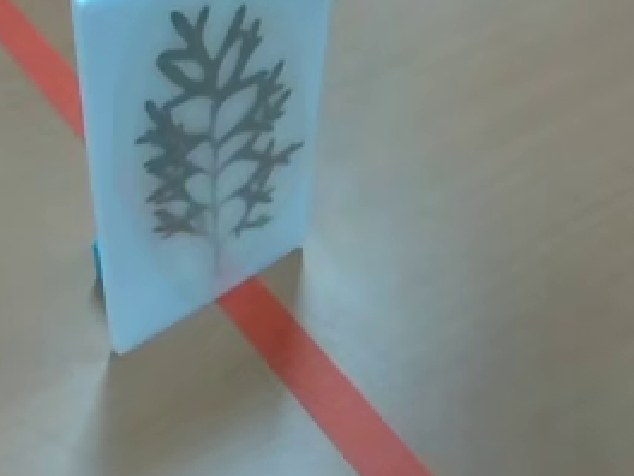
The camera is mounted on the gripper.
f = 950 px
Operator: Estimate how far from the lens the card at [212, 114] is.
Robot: 29.9 centimeters.
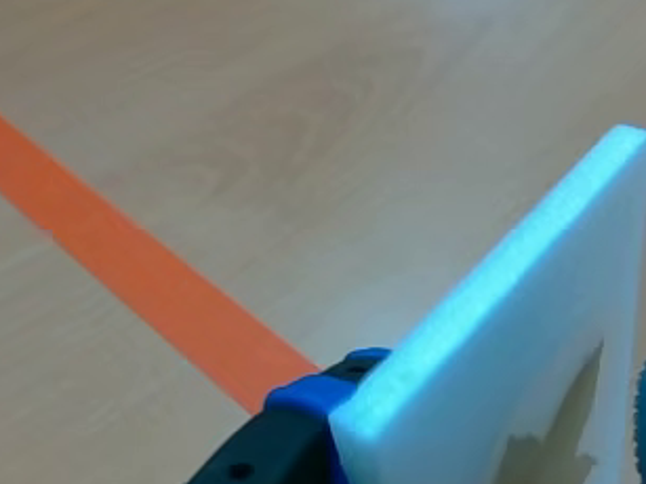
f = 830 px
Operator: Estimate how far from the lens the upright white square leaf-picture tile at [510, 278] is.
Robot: 10.3 centimeters.
